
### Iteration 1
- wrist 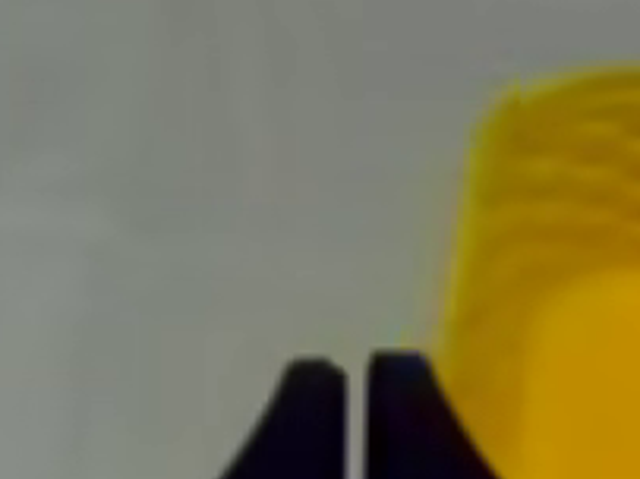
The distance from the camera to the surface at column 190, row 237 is 489 mm.
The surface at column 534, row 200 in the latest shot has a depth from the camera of 426 mm.
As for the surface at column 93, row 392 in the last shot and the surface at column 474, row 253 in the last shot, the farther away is the surface at column 93, row 392 in the last shot.

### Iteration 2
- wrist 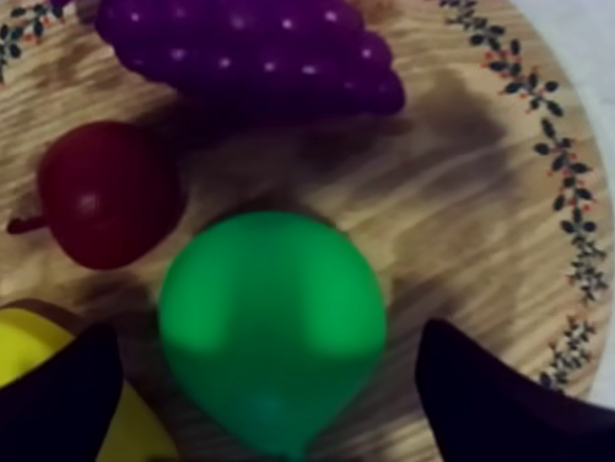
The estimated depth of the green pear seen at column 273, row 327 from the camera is 121 mm.
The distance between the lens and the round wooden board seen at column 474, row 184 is 178 mm.
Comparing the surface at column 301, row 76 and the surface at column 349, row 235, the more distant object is the surface at column 349, row 235.
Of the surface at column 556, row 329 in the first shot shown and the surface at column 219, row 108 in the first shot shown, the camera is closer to the surface at column 556, row 329 in the first shot shown.
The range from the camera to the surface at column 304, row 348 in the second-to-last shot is 457 mm.
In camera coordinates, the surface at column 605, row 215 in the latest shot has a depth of 177 mm.
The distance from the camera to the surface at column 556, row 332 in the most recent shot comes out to 172 mm.
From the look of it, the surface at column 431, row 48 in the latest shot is 180 mm from the camera.
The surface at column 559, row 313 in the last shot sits 173 mm from the camera.
